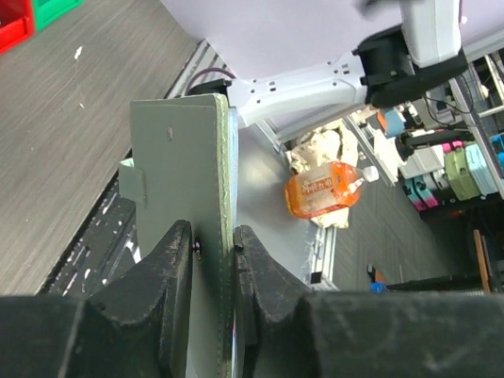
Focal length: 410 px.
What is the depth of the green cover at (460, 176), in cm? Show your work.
Real span ≈ 57.5 cm
Edges: (451, 150), (468, 198)
Span in pixels = √((468 − 451)² + (198 − 150)²) = 51 px
Depth = focal length × real span ÷ span in pixels = 410 × 57.5 ÷ 51 = 462.3 cm
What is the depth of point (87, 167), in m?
0.56
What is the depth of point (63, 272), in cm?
48.9
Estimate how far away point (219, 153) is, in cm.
12.3
